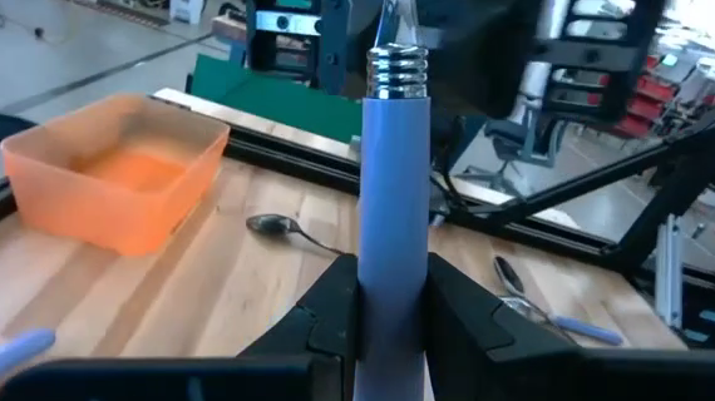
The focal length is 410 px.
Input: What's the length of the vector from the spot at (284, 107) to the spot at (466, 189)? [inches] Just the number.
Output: 36.8
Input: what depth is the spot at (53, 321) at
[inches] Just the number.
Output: 10.3
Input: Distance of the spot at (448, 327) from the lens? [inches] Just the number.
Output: 2.8
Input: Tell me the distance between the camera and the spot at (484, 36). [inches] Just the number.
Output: 6.4
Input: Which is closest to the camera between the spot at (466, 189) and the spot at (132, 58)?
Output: spot at (466, 189)
